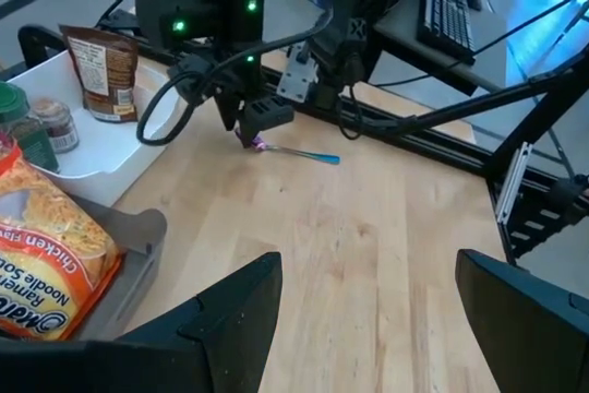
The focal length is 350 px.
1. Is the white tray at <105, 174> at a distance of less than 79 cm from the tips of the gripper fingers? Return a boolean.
True
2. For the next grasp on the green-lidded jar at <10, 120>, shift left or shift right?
left
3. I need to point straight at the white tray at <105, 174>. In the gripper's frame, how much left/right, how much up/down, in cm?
24.5 to the left, then 4.1 down
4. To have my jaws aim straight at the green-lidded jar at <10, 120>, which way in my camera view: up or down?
up
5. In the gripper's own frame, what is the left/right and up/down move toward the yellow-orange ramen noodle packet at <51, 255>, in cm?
24.6 to the left, then 8.8 down
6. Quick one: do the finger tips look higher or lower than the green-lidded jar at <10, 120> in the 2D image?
Lower
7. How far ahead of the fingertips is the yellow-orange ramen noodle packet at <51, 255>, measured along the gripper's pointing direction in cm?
16.1
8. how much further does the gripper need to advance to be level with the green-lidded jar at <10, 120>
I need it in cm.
22.5
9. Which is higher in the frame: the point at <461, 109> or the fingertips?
The point at <461, 109>
